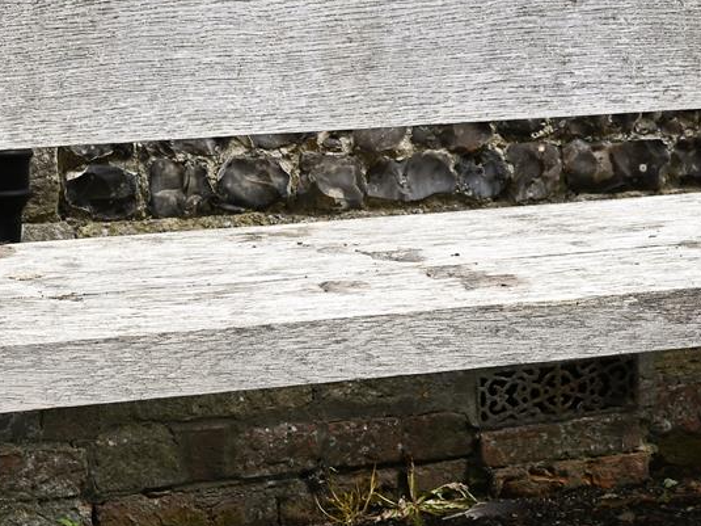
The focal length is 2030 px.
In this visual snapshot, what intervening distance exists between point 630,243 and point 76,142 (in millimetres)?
752

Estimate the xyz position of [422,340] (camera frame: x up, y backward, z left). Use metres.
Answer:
(-0.09, -2.40, -0.09)

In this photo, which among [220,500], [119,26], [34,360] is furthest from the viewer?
[220,500]

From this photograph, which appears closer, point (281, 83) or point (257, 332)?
point (257, 332)

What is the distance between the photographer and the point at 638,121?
3.41 metres

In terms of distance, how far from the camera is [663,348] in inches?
96.2

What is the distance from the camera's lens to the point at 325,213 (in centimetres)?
329

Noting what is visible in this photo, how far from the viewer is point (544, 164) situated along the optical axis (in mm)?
3377

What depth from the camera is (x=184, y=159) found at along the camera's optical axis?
321 cm

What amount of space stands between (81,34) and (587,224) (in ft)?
2.44

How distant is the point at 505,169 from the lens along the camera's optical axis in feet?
11.0

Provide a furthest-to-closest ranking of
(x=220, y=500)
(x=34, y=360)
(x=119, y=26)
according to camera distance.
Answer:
1. (x=220, y=500)
2. (x=119, y=26)
3. (x=34, y=360)

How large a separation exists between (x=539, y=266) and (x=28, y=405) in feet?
2.26

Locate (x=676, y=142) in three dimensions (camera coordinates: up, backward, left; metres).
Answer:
(0.20, -3.42, -0.55)

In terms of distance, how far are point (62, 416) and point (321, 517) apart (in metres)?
0.44

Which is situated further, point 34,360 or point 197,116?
point 197,116

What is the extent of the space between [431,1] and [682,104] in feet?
1.35

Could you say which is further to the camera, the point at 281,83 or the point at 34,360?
the point at 281,83

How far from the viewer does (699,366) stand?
11.4 feet

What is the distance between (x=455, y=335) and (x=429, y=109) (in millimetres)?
551

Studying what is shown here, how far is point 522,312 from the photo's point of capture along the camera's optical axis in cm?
243

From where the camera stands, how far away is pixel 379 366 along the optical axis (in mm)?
2403

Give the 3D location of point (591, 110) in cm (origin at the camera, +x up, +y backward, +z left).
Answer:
(22, -293, -35)
